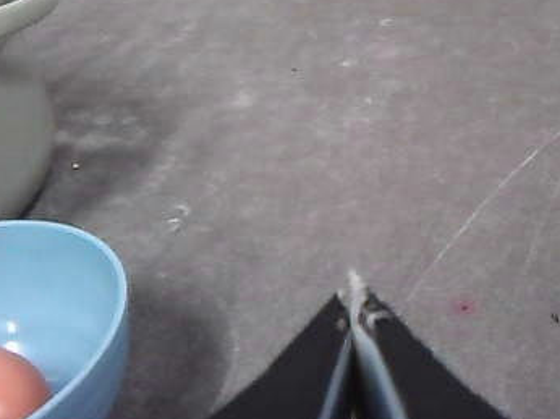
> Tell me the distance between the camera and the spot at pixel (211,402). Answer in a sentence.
The z-distance from the camera to the spot at pixel (211,402) is 28.7 centimeters.
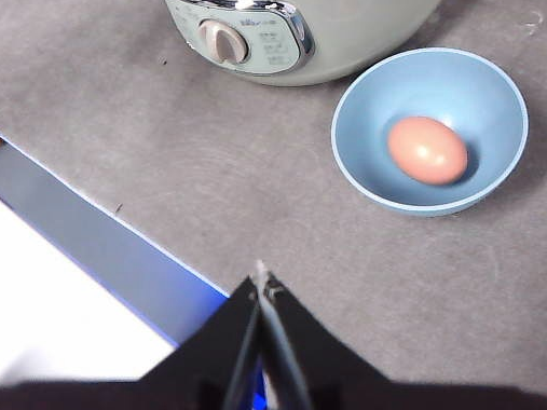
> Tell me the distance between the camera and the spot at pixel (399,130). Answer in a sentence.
The z-distance from the camera to the spot at pixel (399,130) is 34.5 centimeters.
